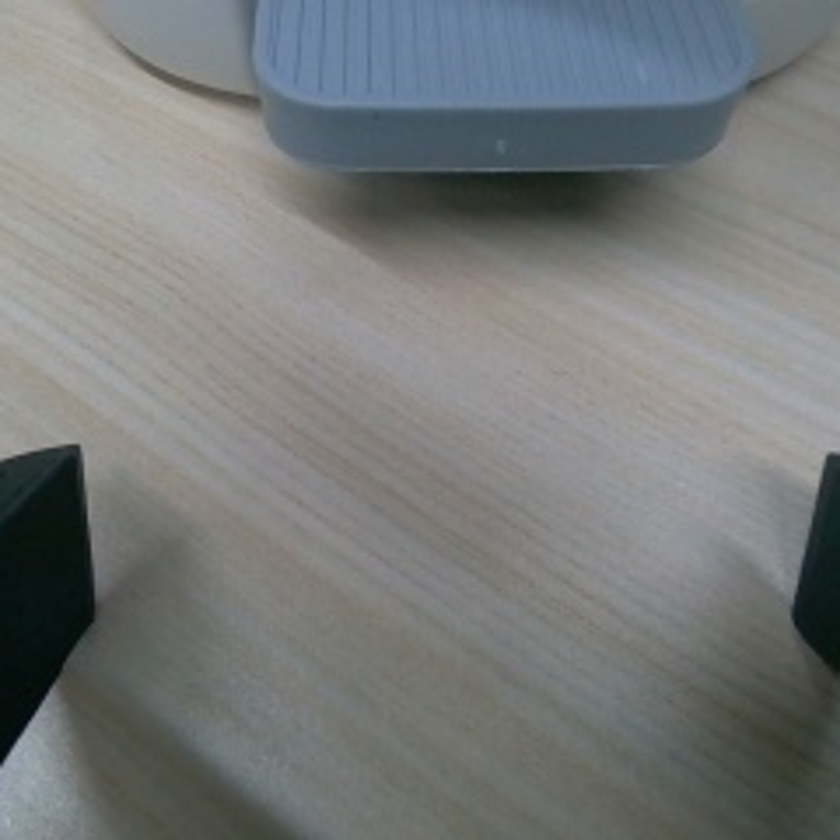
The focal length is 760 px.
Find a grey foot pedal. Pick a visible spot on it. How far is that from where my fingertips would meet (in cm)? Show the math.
Where the fingertips would meet: at (426, 464), depth: about 11.2 cm
Grey foot pedal: at (411, 85), depth: about 9.8 cm
Forward = object depth - fingertip depth = 9.8 - 11.2 = -1.4 cm
Right of the fingertips: about -0.3 cm
Down from the fingertips: about -5.0 cm
Straight-line distance = sqrt(forward^2 + right^2 + down^2) = sqrt((-1.4)^2 + (-0.3)^2 + (-5.0)^2) = 5.2 cm
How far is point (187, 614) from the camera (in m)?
0.098
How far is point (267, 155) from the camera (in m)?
0.135
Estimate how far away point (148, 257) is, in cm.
12.5
